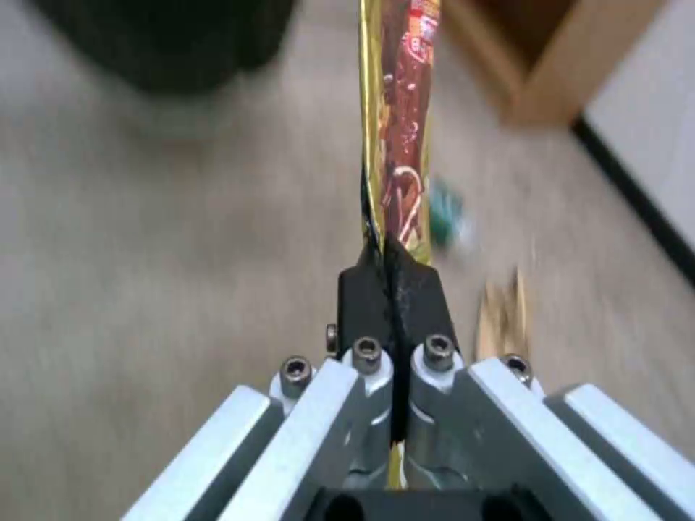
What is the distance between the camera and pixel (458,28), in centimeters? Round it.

95 cm

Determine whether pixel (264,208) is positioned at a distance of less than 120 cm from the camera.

yep

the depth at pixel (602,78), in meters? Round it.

0.91 m

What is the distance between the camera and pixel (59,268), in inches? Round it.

13 in

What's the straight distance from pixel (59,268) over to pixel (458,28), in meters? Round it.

0.97 m

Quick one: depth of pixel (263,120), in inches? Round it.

22 in

